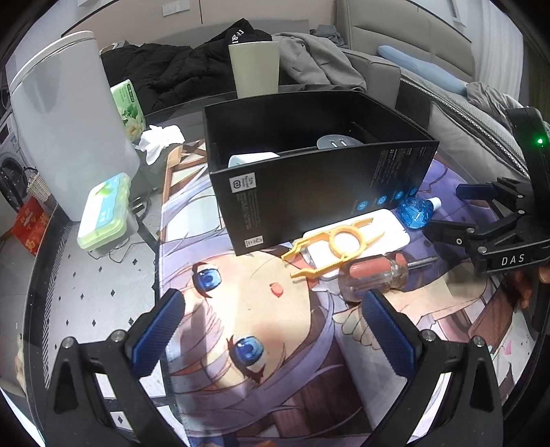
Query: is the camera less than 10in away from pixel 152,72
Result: No.
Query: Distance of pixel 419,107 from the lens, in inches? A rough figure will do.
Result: Roughly 28in.
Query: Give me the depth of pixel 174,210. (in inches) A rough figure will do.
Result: Roughly 7in.
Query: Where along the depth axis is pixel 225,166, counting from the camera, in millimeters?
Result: Roughly 218mm.
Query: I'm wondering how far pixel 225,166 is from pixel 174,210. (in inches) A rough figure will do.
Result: Roughly 3in.
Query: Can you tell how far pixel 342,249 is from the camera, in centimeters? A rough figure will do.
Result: Roughly 14cm.
